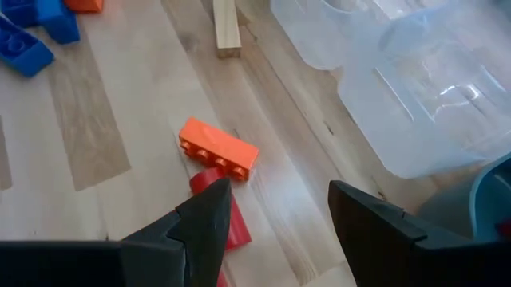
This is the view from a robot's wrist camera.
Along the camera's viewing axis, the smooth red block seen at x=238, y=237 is 18 cm out.
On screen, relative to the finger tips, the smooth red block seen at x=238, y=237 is lower.
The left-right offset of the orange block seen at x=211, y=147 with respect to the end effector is 5 cm left.
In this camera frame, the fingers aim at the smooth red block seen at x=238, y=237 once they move down.
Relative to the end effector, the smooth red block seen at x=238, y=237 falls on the left.
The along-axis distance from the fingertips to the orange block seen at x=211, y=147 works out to 9 cm.
